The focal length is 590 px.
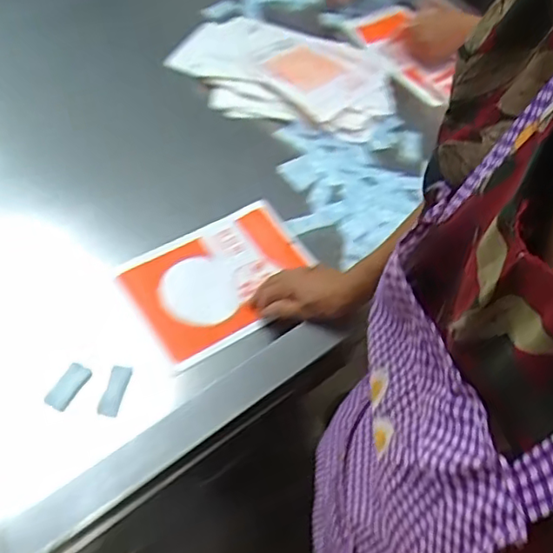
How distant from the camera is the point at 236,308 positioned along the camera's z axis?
750mm

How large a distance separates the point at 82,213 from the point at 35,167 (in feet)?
0.800

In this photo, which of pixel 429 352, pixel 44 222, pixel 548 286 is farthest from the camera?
pixel 44 222

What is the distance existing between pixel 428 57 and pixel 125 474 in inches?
36.35

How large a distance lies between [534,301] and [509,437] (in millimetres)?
69

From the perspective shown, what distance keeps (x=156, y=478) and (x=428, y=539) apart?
0.347 metres

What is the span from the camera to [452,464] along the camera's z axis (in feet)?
0.885

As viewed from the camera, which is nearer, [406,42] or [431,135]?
[431,135]

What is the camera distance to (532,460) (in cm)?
22.8

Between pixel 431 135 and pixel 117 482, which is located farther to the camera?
pixel 431 135

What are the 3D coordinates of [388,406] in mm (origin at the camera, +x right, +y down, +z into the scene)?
(66, 76, 348)

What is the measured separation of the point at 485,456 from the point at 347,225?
616mm

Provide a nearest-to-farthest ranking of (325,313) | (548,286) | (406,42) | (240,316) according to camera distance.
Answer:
(548,286) < (325,313) < (240,316) < (406,42)

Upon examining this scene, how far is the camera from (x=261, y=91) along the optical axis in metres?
0.963

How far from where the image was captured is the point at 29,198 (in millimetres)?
1532

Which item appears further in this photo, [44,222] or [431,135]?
[44,222]

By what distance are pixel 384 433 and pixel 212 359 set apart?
0.393m

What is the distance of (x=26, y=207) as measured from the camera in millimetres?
1541

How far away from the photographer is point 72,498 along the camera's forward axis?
0.525m

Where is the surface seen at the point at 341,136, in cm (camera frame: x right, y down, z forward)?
(10.3, -22.2, 94.3)

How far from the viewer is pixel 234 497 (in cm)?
111.0

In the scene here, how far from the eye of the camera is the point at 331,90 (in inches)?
38.76

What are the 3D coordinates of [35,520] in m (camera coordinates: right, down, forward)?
(-0.209, 0.212, 0.514)
